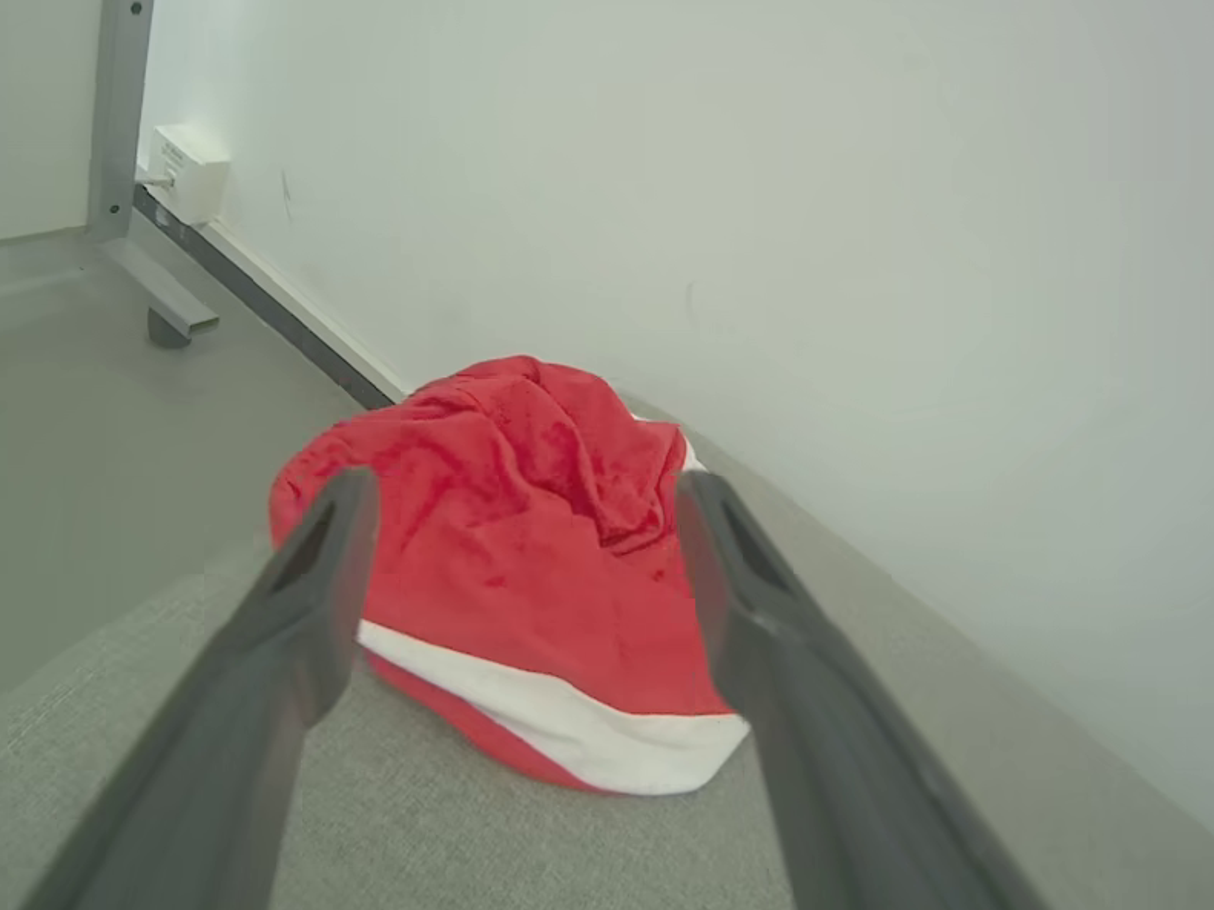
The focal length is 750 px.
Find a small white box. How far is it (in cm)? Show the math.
Location: (188, 160)
Opposite edges: (184, 222), (191, 127)
Size in pixels = sqrt((191 - 184)^2 + (222 - 127)^2) = 95 px
Real size: about 11.3 cm
Depth = focal length * real size / size in pixels = 750 * 11.3 / 95 = 89.2 cm
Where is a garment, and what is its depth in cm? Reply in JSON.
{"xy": [530, 613], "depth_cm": 29.3}
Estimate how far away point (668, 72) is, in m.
0.607
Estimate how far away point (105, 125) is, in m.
0.747
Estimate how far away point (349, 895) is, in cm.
23.2
